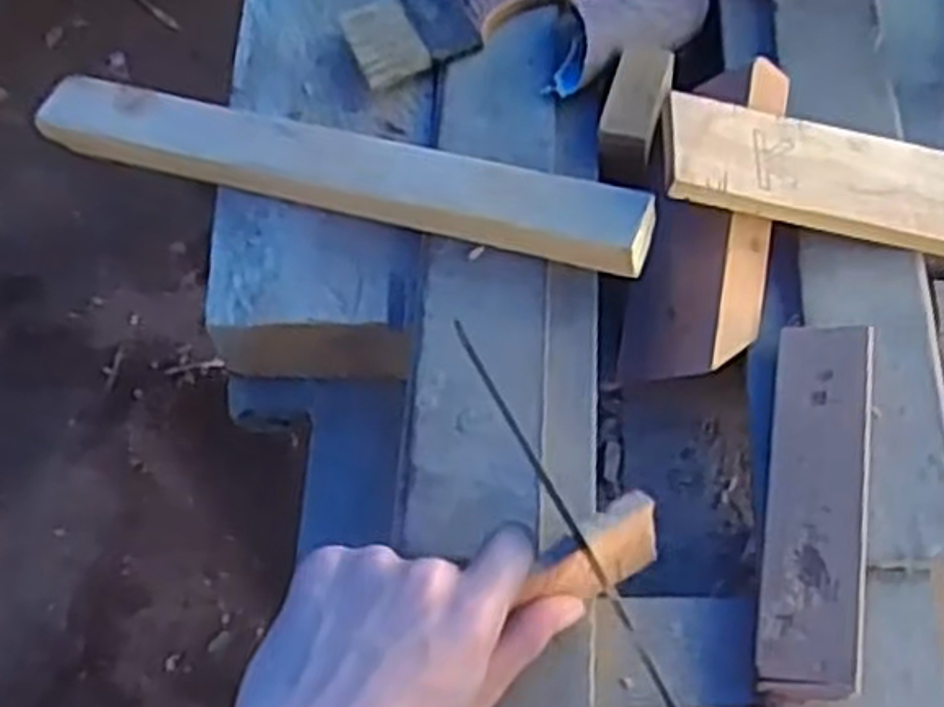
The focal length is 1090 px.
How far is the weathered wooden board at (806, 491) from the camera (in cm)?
50.6
